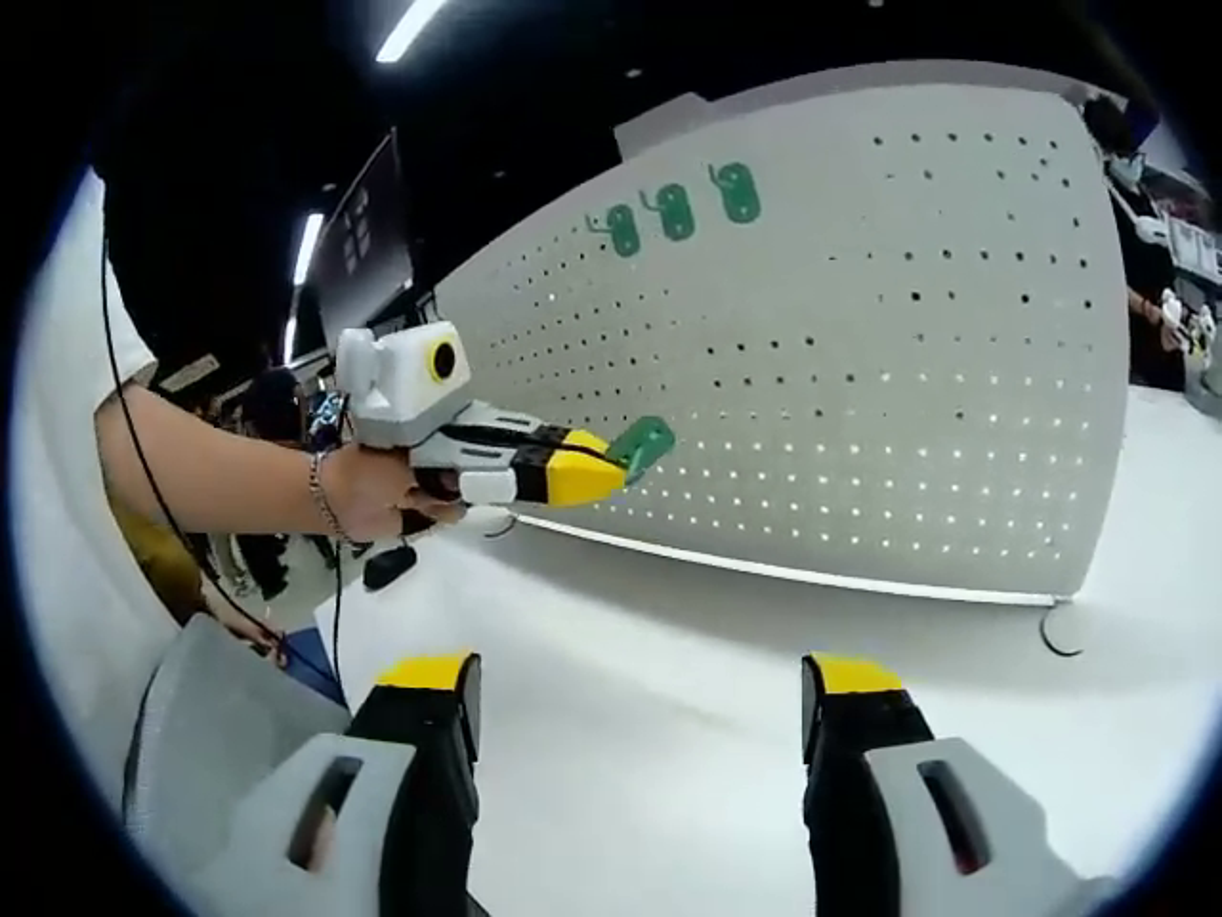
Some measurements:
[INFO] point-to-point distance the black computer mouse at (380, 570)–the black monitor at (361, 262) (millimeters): 647
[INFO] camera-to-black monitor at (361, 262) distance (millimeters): 638
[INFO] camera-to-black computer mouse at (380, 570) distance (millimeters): 496
